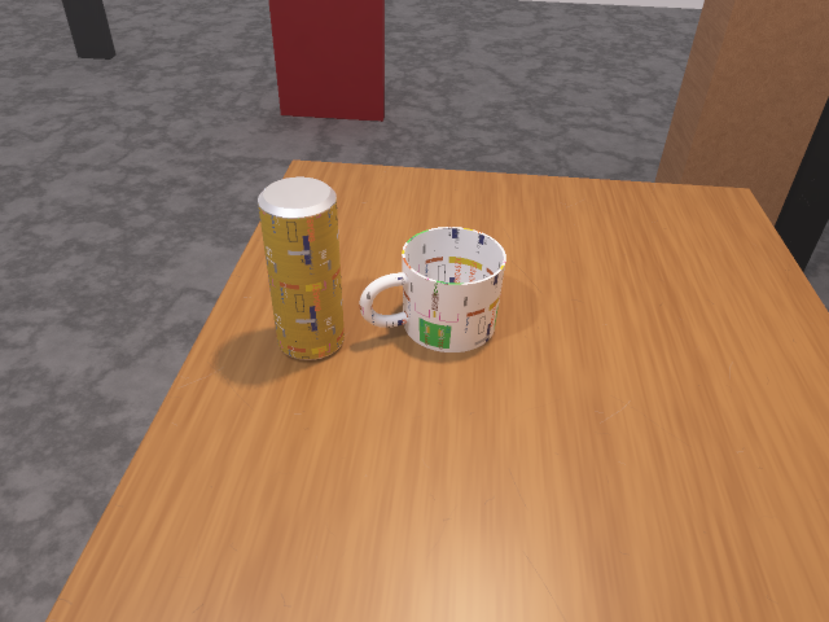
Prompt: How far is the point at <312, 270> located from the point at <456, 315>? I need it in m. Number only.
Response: 0.12

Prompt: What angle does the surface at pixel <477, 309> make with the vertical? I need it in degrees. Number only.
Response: 2

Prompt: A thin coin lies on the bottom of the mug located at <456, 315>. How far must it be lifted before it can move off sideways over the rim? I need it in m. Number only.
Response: 0.06

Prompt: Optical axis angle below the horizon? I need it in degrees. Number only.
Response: 38

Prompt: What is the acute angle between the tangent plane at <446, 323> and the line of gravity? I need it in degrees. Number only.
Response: 2

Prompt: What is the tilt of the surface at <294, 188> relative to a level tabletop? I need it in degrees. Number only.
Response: 0

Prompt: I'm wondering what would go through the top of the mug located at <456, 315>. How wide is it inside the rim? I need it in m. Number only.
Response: 0.08

